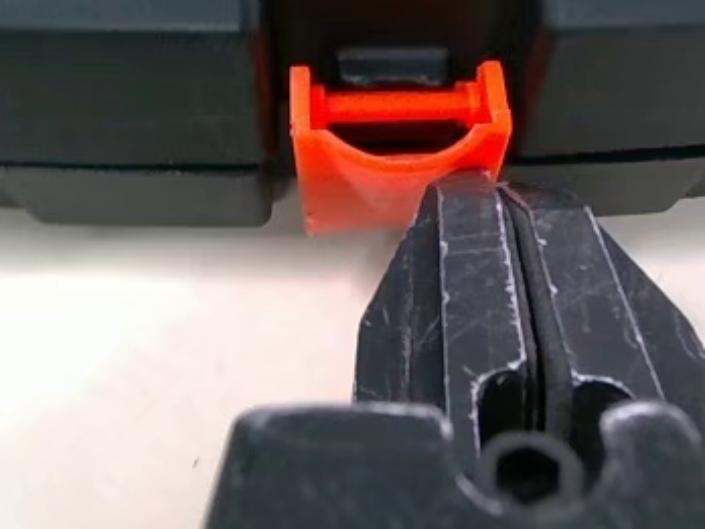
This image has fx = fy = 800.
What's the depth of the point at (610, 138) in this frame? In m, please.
0.105 m
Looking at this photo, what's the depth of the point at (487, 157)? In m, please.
0.095 m
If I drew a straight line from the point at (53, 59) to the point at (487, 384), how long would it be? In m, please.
0.060 m
